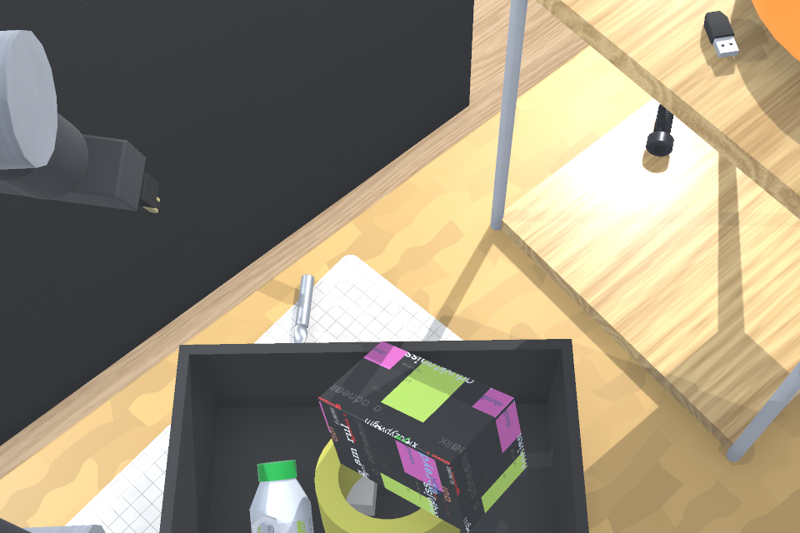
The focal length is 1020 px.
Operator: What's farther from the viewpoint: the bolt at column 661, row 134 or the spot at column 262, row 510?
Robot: The bolt at column 661, row 134
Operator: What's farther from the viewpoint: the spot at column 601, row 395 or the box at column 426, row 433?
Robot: The spot at column 601, row 395
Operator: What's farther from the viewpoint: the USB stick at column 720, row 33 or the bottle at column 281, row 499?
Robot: The bottle
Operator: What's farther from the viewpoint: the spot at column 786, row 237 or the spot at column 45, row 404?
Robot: The spot at column 45, row 404
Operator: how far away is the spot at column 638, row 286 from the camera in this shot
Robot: Around 911 mm
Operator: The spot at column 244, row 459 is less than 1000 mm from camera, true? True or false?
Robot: True
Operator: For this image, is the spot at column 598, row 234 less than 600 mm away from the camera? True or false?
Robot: False
